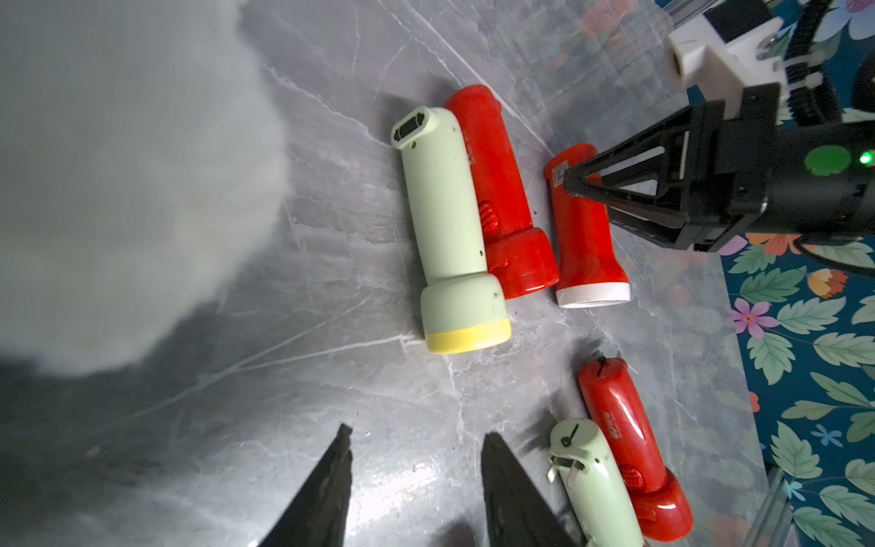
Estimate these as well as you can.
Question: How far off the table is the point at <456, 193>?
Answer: 3.5cm

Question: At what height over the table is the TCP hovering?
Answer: 6.5cm

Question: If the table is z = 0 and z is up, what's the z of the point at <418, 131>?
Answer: 3.1cm

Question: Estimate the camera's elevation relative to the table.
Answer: 15.3cm

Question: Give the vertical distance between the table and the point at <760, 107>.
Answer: 12.2cm

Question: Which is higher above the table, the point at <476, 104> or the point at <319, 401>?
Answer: the point at <476, 104>

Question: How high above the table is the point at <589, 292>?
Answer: 3.3cm

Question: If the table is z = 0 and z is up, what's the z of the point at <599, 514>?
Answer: 2.8cm

